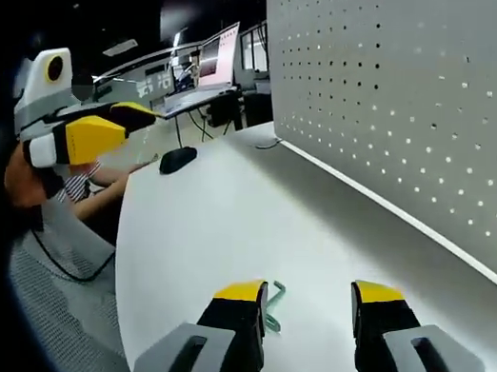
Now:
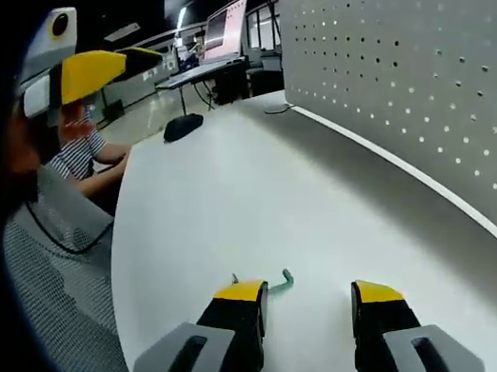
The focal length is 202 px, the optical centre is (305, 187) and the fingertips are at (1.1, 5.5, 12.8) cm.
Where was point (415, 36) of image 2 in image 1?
[410, 59]
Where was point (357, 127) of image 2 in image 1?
[342, 165]
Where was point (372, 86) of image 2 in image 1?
[363, 113]
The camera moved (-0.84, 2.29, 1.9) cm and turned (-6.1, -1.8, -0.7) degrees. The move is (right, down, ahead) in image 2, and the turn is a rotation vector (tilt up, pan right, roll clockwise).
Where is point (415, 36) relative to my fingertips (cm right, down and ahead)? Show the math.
Same point in image 1: (410, 59)
Lens distortion: too large to triangulate
Depth by eye ≈ 14.1 cm
Right of the camera ≈ 11.4 cm
Down from the camera ≈ -15.7 cm
From the fingertips = (right, down, depth) - fingertips = (11.4, -15.7, 14.1) - (1.1, 5.5, 12.8) = (10.3, -21.2, 1.3) cm
Would the fingertips close on that exact spot? no
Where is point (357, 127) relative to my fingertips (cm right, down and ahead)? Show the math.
Same point in image 1: (342, 165)
Lens distortion: too large to triangulate
Depth by eye ≈ 28.2 cm
Right of the camera ≈ 7.6 cm
Down from the camera ≈ -8.8 cm
From the fingertips = (right, down, depth) - fingertips = (7.6, -8.8, 28.2) - (1.1, 5.5, 12.8) = (6.5, -14.3, 15.4) cm
Would the fingertips close on that exact spot? no
